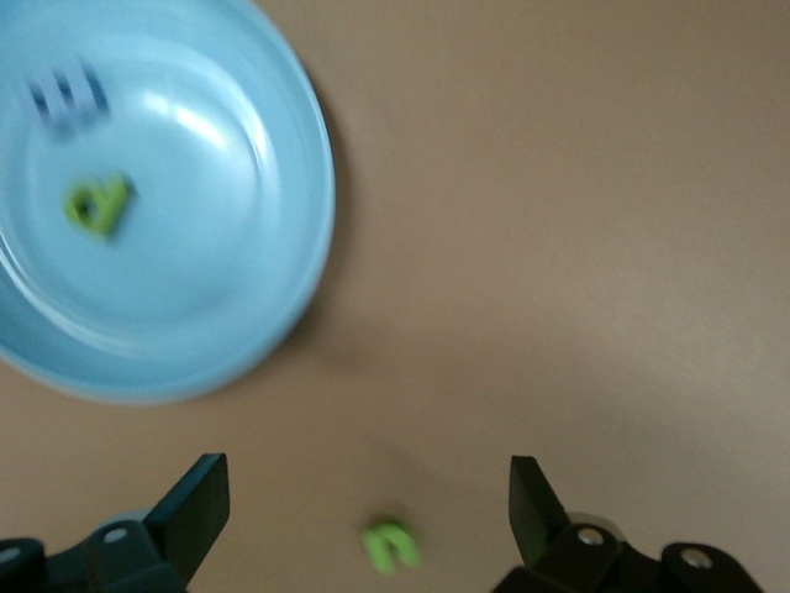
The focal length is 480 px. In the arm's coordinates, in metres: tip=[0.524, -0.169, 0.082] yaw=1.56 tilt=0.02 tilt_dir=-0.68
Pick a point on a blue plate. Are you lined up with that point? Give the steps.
Blue plate: pixel (182, 99)
Where the gripper would land: (381, 402)
Offset right in the image ≈ -0.094 m
Offset up in the image ≈ 0.154 m
Image right, in the arm's axes = (cos(yaw), sin(yaw)) = (cos(1.56), sin(1.56)) = (0.011, 1.000)
Image up, in the arm's axes = (-sin(yaw), cos(yaw)) = (-1.000, 0.011)
Move = offset right × image right + offset up × image up = -0.094 × (0.011, 1.000) + 0.154 × (-1.000, 0.011) = (-0.155, -0.092) m
Goal = tip + move = (0.524, -0.169) + (-0.155, -0.092) = (0.369, -0.261) m
Length of the move = √((-0.155)² + (-0.092)²) = 0.180 m
Lined up (within 0.02 m)? 0.180 ≥ 0.02, so no
